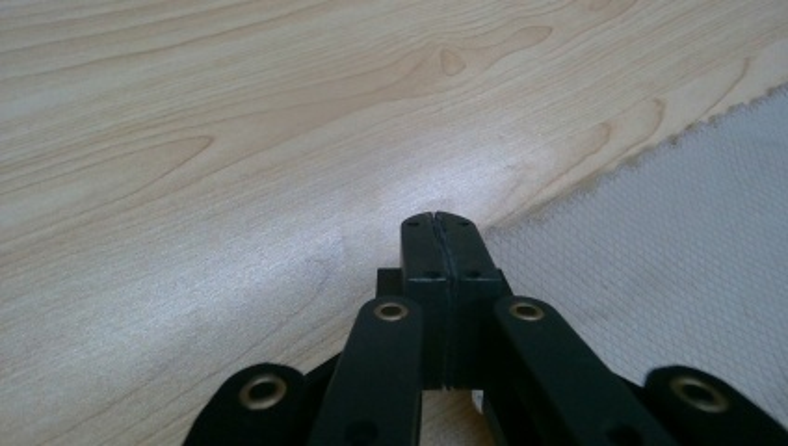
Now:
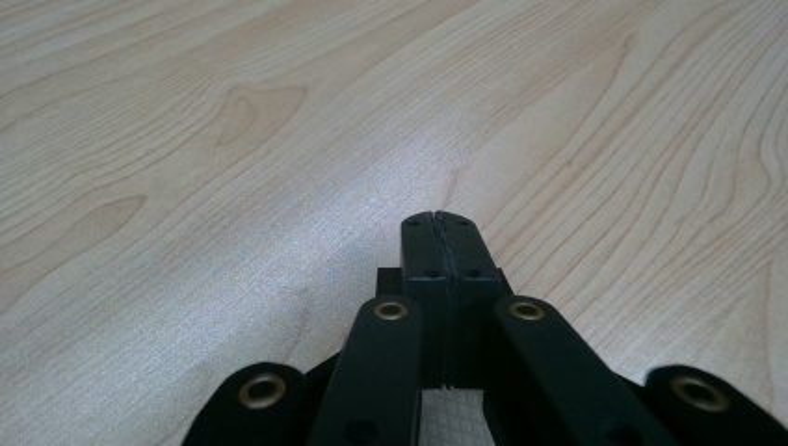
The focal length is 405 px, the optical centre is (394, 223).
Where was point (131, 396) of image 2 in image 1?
[566, 129]
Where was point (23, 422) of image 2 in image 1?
[511, 125]
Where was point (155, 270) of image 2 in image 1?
[566, 69]
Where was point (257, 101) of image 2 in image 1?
out of view
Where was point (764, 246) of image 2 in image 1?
out of view
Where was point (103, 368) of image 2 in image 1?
[547, 111]
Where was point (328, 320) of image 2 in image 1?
[674, 120]
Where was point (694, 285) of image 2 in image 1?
out of view
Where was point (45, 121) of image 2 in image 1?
out of view
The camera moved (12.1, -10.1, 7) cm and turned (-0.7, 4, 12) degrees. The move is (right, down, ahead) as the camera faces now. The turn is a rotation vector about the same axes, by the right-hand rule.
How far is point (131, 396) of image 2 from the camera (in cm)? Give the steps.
Same point in image 1: (566, 129)
Lens distortion: small
Corrected for the turn = (566, 129) rotated by (0.7, -4, -12) degrees = (511, 96)
Disparity in x = 511 - 131 = 380 px
Pixels from centre = 511 - 394 = 117 px
Depth = (focal length * move right - pixels from centre * move ahead) / disparity = (405 * 12.1 - 117 * 7) / 380 = (4900.5 - 819) / 380 = 4081.5 / 380 = 10.7 cm
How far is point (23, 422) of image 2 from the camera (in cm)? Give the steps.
Same point in image 1: (511, 125)
Lens distortion: small
Corrected for the turn = (511, 125) rotated by (0.7, -4, -12) degrees = (458, 102)
Disparity in x = 458 - 23 = 435 px
Pixels from centre = 458 - 394 = 64 px
Depth = (focal length * move right - pixels from centre * move ahead) / disparity = (405 * 12.1 - 64 * 7) / 435 = (4900.5 - 448) / 435 = 4452.5 / 435 = 10.2 cm
